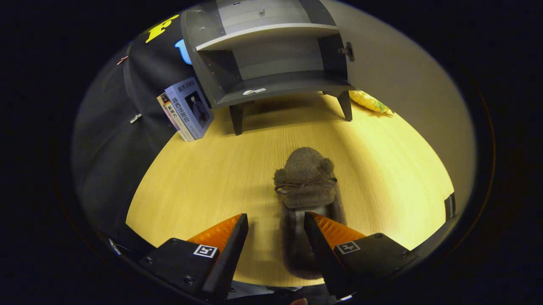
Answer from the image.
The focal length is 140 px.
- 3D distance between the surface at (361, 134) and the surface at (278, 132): 22 centimeters
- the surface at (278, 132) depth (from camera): 36 centimeters
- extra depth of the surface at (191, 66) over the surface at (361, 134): 16 centimeters
